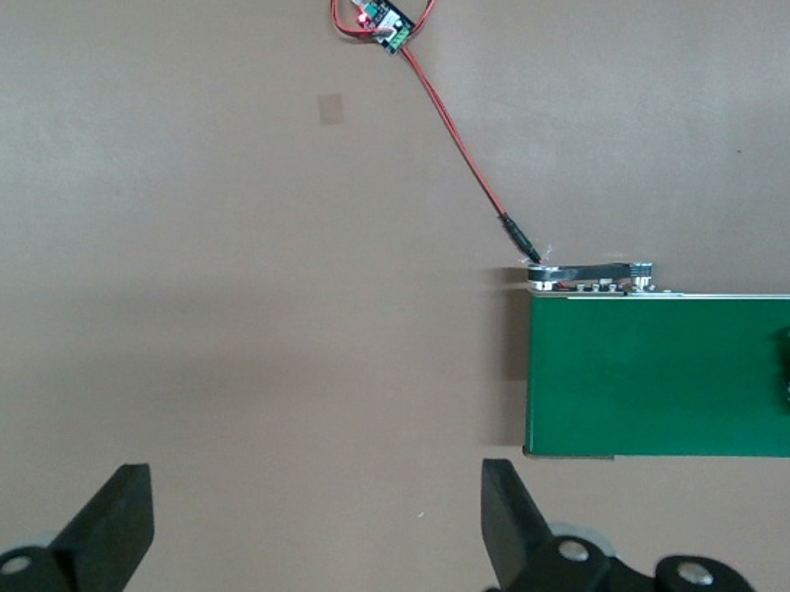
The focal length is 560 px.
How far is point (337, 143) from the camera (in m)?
0.560
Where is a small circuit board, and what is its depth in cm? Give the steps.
Position in the image: (382, 15)
Endpoints: (362, 0), (405, 42)
Size in the image = sqrt((405 - 362)**2 + (42 - 0)**2) = 60 px
Real size ~ 5.9 cm
Distance = focal length * real size / size in the image = 560 * 5.9 / 60 = 55.1 cm
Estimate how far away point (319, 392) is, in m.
0.591
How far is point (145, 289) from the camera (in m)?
0.586
